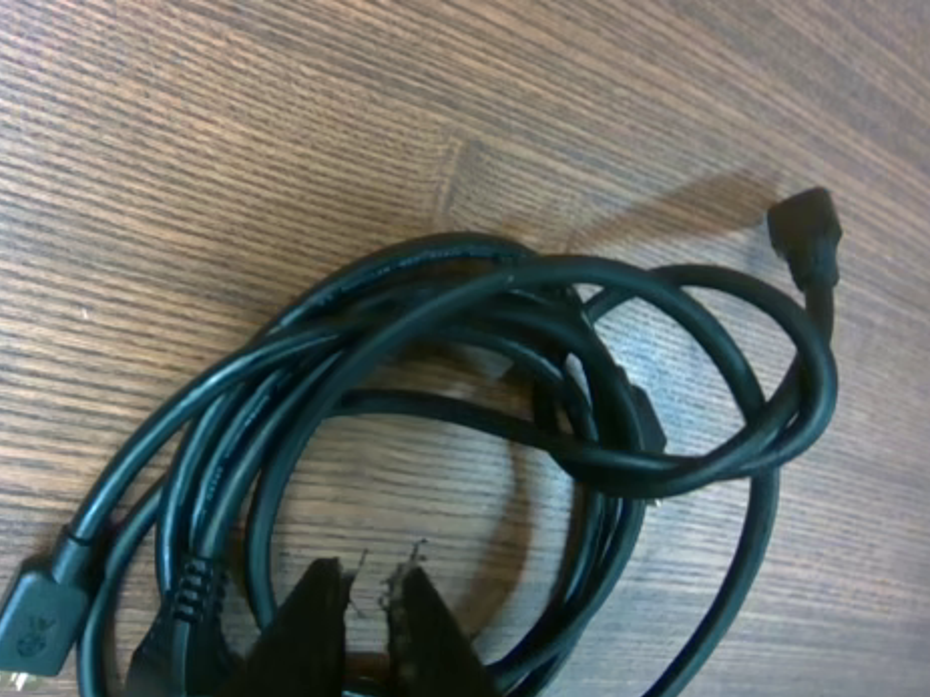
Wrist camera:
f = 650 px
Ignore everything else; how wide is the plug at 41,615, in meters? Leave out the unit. 0.015
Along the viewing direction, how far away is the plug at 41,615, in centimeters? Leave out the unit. 12.2
